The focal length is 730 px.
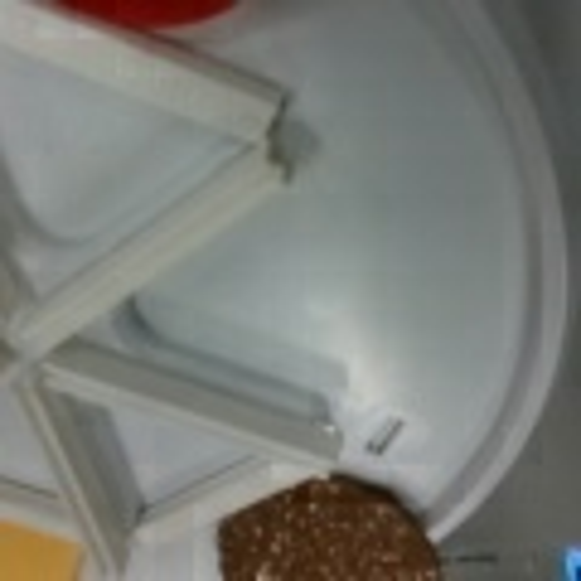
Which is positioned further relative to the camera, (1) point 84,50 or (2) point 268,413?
(2) point 268,413

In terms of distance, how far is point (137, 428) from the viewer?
22.3cm

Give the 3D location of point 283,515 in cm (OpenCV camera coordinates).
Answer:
(-1.0, 6.4, 23.1)

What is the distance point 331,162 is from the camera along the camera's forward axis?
0.533 feet

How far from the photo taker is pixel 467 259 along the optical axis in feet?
0.568

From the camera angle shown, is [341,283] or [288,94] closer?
[288,94]

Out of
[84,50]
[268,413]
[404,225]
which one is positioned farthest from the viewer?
[268,413]

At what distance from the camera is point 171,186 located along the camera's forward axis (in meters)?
0.166

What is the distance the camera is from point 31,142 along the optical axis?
167 mm

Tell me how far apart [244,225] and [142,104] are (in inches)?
1.39

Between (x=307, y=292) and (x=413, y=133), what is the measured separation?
49mm

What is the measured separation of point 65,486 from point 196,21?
135 millimetres

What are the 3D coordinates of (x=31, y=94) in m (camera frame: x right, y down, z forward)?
(-0.061, -0.047, 0.161)

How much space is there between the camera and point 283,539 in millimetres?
236

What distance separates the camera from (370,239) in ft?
0.568

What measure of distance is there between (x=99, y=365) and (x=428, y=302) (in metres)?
0.085

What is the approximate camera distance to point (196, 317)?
193 mm

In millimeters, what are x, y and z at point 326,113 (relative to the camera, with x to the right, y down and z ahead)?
(3, -42, 156)

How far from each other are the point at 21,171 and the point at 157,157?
3.3cm

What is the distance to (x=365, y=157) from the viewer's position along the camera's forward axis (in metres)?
0.161

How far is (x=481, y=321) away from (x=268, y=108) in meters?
0.076

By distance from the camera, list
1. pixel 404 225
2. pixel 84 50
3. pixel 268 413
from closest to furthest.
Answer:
pixel 84 50
pixel 404 225
pixel 268 413
